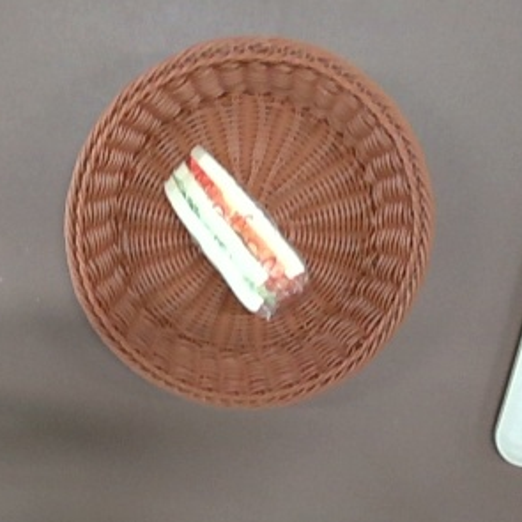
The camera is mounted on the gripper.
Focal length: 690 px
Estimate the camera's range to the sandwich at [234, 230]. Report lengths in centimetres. Close to 51.2 cm.
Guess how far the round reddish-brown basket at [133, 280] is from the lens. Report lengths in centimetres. Estimated at 60.2 cm.
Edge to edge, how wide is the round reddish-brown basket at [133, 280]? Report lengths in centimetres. About 29.2 cm across.
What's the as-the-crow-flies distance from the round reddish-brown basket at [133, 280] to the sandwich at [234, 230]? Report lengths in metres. Best guess: 0.126 m.
